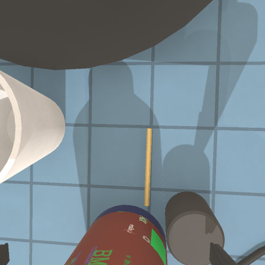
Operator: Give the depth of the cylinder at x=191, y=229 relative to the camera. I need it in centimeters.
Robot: 15 cm
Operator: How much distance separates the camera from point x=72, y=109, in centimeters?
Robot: 20 cm
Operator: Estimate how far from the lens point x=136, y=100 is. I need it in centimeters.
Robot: 19 cm
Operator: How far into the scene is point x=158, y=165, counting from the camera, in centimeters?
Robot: 19 cm
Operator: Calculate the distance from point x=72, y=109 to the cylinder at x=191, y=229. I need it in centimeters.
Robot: 12 cm
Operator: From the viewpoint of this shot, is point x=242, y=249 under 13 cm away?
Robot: No
